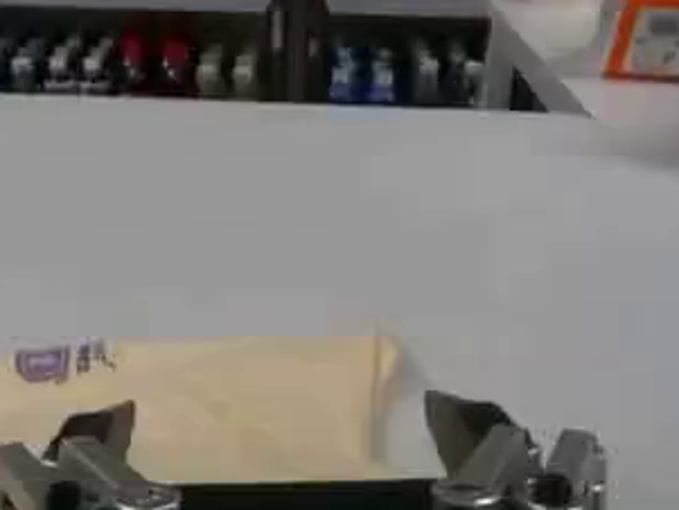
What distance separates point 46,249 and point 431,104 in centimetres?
108.3

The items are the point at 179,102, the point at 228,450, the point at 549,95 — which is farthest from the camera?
the point at 549,95

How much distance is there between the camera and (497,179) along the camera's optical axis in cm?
55.8

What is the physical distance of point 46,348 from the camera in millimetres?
358

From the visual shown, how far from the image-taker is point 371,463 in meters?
0.315

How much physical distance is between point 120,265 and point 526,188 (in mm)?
293

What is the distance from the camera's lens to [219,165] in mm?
545

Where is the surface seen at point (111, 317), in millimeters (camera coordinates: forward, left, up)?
(384, 121, -33)

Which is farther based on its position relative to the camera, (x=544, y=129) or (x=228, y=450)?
(x=544, y=129)

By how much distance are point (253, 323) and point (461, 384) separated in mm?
109

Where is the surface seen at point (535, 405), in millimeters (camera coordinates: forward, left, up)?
(357, -90, -70)

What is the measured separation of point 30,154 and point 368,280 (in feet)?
0.938

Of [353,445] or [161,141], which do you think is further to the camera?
[161,141]

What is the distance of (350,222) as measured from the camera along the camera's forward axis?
48.9 centimetres

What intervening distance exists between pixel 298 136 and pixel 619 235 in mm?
248

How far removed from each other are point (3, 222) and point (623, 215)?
41.1cm

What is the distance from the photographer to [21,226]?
1.485 feet

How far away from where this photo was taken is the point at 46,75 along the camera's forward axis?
1399 millimetres

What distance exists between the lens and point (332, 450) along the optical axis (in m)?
0.321

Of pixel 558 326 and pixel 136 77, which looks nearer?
pixel 558 326

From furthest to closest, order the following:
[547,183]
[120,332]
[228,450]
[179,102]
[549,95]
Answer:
[549,95], [179,102], [547,183], [120,332], [228,450]

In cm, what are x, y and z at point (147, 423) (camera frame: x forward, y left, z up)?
(32.4, 8.6, -7.5)

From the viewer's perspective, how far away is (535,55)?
2.808 feet
